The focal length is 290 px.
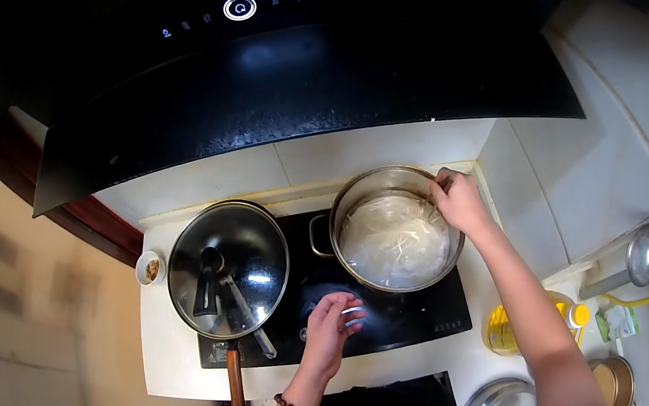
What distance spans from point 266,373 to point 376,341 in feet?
1.090

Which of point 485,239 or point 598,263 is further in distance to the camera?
point 598,263

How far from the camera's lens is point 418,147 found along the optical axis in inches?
33.21

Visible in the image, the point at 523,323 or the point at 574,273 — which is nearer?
the point at 523,323

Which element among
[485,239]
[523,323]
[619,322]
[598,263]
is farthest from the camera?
[598,263]

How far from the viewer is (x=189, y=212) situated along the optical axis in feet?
2.949

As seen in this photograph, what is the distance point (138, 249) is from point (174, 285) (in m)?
0.344

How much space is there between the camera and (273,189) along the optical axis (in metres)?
0.880

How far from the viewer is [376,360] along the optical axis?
664mm

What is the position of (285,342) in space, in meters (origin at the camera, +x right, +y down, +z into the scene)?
(-0.115, 0.369, 0.720)

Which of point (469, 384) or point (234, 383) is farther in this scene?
point (469, 384)

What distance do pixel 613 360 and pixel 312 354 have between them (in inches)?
37.17

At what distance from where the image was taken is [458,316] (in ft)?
2.244

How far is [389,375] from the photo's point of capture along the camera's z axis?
0.632m

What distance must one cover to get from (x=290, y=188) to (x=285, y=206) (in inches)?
2.44

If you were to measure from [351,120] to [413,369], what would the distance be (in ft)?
2.131

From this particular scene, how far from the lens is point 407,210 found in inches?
27.17

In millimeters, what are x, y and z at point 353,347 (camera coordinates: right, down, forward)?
(65, 371, 687)

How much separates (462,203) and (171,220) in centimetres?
89.9

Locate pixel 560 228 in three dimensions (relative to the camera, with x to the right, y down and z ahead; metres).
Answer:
(0.495, 0.047, 0.470)

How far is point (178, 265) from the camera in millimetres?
679

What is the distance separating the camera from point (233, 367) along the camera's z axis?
0.554m

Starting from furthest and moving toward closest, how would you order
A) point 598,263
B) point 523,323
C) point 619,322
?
point 598,263 → point 619,322 → point 523,323
